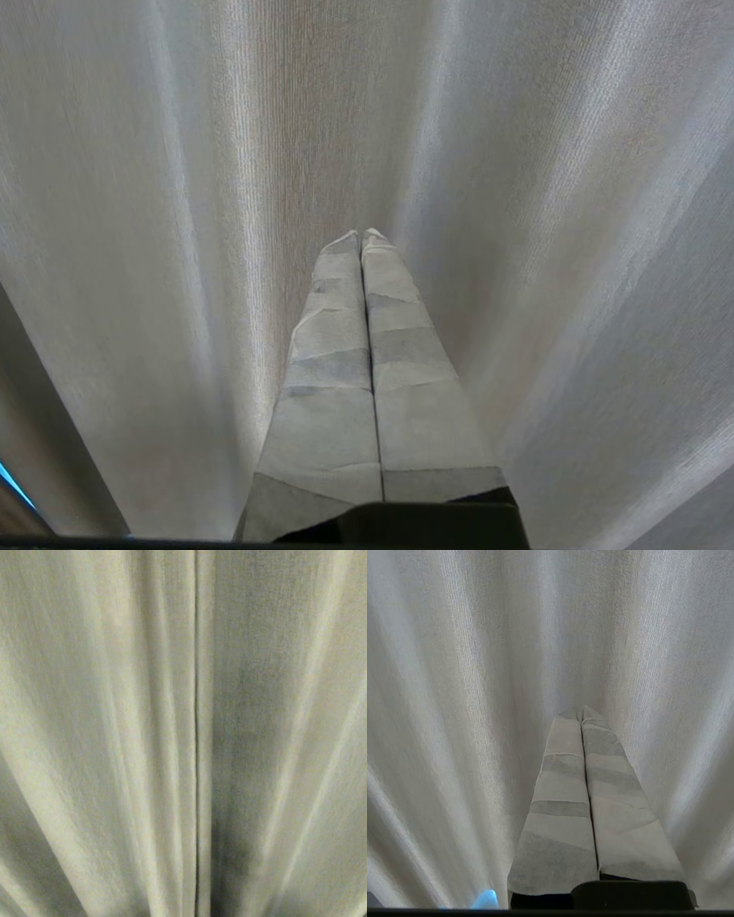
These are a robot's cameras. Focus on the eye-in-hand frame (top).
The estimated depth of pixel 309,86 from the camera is 31.7 centimetres.
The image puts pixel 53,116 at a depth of 32.5 centimetres.
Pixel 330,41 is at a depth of 30.3 centimetres.
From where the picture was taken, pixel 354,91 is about 32.5 centimetres away.
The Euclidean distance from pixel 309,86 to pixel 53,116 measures 17.6 centimetres.
